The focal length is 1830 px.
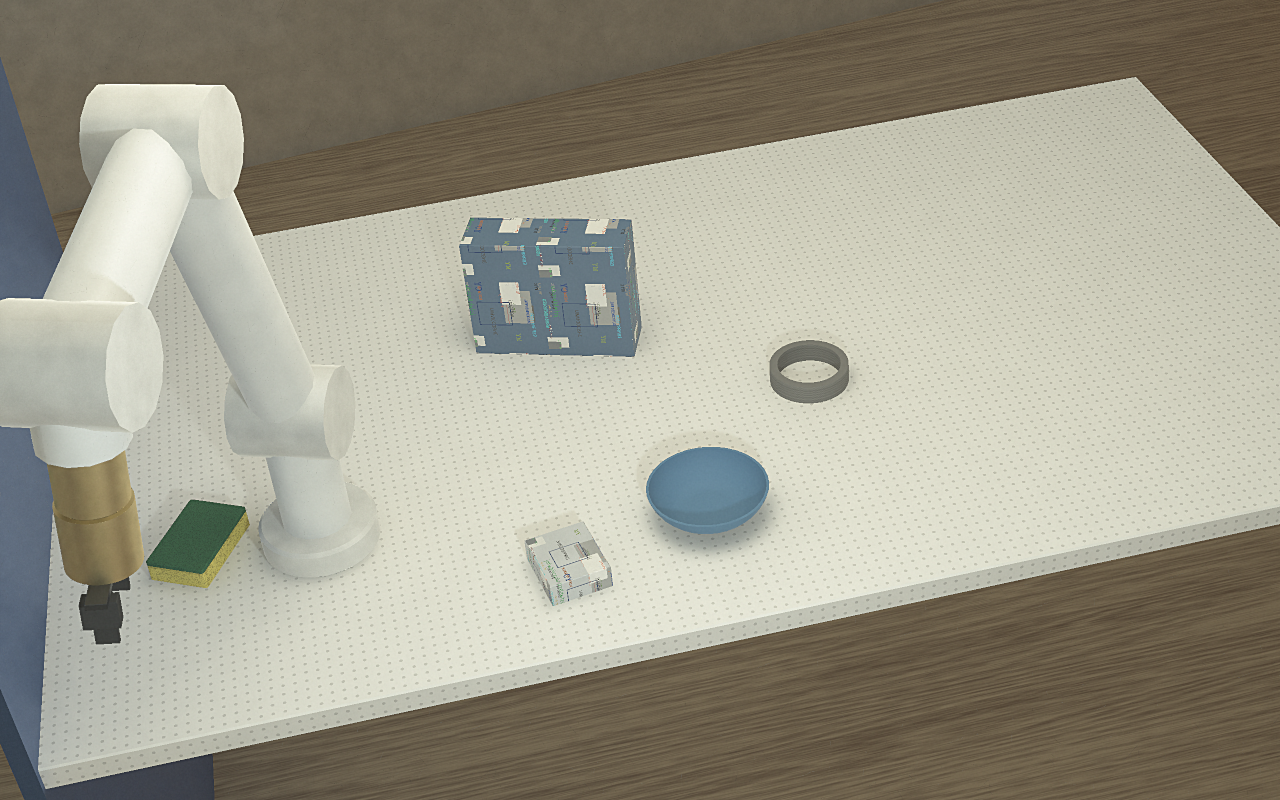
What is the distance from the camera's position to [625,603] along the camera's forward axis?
1924 mm

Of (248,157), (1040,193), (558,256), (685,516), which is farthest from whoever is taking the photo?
(248,157)

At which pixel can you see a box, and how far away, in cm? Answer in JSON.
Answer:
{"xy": [568, 563], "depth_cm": 193.8}

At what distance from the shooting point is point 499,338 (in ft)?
7.483

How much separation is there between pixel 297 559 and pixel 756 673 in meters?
1.265

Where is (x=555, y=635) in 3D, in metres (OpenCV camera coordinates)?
(-0.087, 0.244, 1.895)

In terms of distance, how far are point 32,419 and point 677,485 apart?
83.5cm

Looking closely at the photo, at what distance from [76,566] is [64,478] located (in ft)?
0.282

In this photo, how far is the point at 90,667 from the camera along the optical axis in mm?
1911

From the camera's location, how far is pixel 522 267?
220.9cm

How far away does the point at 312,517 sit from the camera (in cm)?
197.3

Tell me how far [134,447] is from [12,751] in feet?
1.702

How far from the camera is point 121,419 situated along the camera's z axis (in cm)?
138.2

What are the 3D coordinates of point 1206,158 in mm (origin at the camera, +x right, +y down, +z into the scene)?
(783, -334, 2533)

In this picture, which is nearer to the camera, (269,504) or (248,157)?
(269,504)

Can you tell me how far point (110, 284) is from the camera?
142.8cm

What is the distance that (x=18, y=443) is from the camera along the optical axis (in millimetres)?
2006

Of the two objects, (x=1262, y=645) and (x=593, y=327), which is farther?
(x=1262, y=645)

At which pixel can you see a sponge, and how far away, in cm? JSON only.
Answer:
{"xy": [198, 543], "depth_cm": 201.1}
